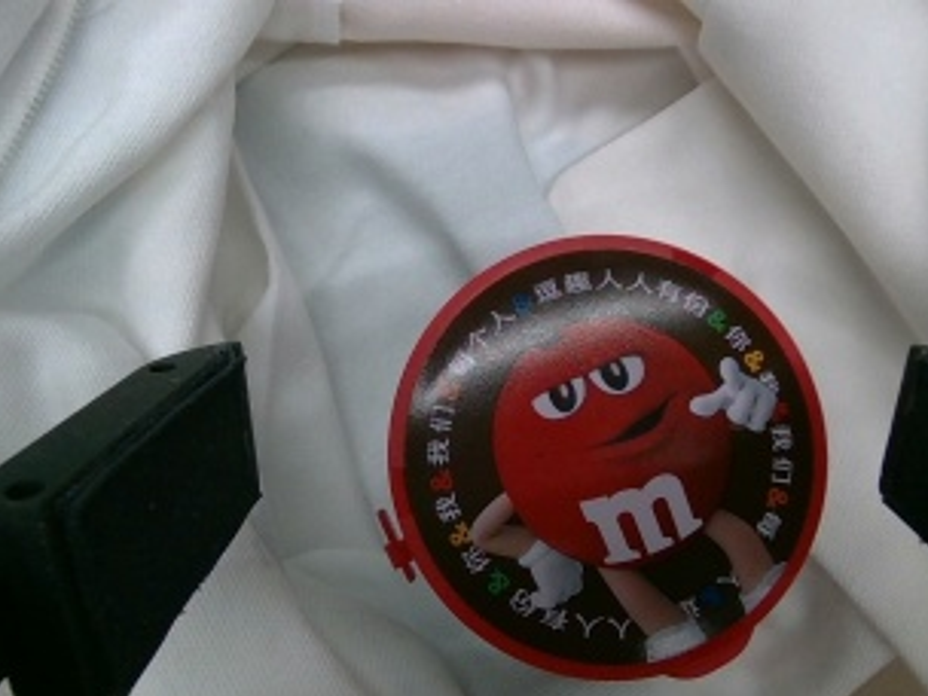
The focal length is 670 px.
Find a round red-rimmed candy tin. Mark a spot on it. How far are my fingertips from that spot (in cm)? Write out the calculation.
Where the fingertips would meet: pixel (581, 378), depth ≈ 11.2 cm
Round red-rimmed candy tin: pixel (609, 450), depth ≈ 9.4 cm
Forward = object depth − fingertip depth = 9.4 − 11.2 = -1.8 cm
Right of the fingertips ≈ 0.2 cm
Down from the fingertips ≈ 1.0 cm
Distance = √(forward² + right² + down²) = √((-1.8)² + 0.2² + 1.0²) = 2.1 cm
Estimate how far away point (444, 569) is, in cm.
9.3
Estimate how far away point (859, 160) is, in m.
0.149
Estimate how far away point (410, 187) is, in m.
0.176
